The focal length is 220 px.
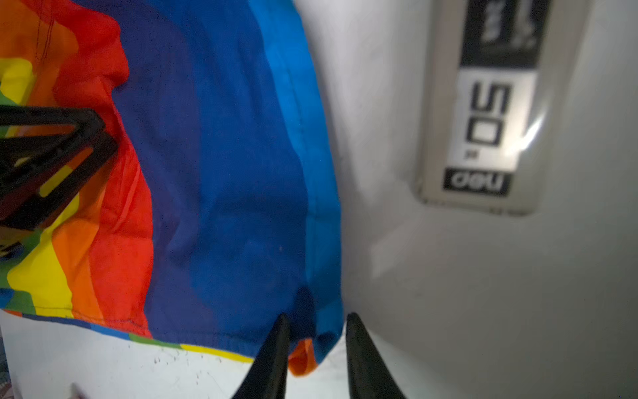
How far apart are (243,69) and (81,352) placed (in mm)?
362

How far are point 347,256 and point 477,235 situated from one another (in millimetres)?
49

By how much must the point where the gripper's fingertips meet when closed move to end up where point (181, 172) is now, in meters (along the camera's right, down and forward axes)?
(-0.071, -0.063, 0.025)

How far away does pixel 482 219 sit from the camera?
7.7 centimetres

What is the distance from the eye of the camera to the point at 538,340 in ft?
0.23

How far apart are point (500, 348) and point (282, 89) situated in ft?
0.39

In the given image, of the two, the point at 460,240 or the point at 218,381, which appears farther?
the point at 218,381

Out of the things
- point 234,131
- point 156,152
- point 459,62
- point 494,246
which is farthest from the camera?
point 156,152

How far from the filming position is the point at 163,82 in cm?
12.4

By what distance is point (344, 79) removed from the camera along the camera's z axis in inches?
3.60

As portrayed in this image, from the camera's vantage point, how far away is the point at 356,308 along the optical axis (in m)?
0.10

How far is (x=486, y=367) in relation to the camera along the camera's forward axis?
79mm

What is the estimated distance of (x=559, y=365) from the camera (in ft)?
0.23

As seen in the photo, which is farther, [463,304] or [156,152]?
[156,152]

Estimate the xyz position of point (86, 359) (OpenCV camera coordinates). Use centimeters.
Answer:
(-25.9, 17.1, 25.1)

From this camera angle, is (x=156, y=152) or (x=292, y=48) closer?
(x=292, y=48)

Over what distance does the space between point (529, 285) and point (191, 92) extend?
0.16 m

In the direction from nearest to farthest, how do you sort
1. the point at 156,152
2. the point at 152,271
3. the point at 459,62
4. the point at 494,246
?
1. the point at 459,62
2. the point at 494,246
3. the point at 156,152
4. the point at 152,271

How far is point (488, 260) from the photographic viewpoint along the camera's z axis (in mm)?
77

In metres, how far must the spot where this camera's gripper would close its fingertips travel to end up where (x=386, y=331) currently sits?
0.03

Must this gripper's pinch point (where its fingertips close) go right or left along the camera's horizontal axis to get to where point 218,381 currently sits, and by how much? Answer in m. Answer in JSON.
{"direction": "left", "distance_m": 0.064}

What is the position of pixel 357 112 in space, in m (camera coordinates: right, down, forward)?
(0.016, -0.032, 0.091)

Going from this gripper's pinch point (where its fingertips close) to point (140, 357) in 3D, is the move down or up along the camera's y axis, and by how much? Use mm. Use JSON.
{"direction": "down", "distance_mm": 78}

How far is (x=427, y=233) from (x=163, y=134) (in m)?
0.14

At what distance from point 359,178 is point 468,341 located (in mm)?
69

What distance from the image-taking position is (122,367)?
209 mm

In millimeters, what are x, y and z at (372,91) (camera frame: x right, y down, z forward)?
(21, -39, 88)
